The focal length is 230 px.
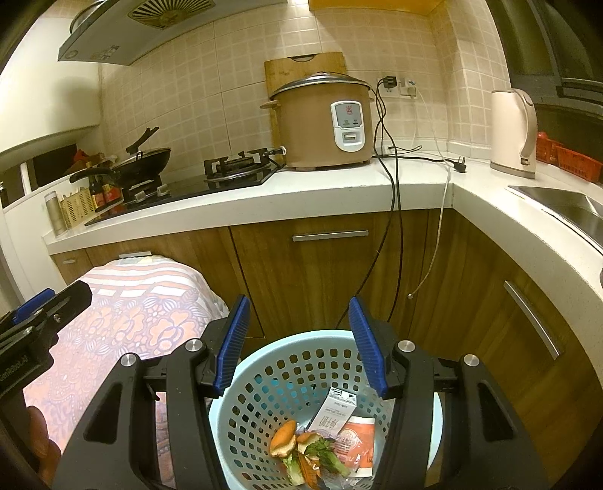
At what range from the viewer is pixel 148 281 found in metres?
0.391

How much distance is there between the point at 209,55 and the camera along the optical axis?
2.345 ft

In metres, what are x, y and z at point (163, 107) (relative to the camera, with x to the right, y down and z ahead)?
(-0.662, -0.662, 0.833)

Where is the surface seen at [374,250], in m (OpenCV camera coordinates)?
(0.147, 0.010, 0.449)

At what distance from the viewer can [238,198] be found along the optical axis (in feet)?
1.363

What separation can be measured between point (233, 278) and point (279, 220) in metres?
0.186

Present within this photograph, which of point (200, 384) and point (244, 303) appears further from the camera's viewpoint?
point (244, 303)

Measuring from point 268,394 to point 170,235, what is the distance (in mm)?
393

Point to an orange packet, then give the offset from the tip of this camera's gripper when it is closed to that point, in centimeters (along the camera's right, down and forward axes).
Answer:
(356, 439), offset (9.2, 28.7, 14.8)

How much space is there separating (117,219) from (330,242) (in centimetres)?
58.5

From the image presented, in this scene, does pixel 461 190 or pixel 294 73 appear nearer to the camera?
pixel 461 190

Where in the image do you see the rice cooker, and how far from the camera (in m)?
(324,121), 0.476 m

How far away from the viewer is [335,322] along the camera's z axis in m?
0.554

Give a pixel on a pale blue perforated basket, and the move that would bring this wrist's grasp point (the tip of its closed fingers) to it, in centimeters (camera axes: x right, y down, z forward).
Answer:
[264, 381], offset (-5.6, 16.7, 17.3)

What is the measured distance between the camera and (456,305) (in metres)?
0.400

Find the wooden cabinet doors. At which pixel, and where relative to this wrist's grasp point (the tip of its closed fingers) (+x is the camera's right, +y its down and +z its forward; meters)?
(320, 271), offset (0.041, 0.020, 0.357)

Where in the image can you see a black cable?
[395,193]

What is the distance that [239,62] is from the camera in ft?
2.417

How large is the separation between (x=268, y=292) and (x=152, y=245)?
31.3 centimetres

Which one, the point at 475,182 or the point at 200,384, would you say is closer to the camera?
the point at 200,384

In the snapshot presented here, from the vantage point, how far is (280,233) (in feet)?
1.475

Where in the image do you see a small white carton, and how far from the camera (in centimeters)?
[334,413], 31.7 centimeters

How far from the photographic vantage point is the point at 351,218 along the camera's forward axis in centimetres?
41.8
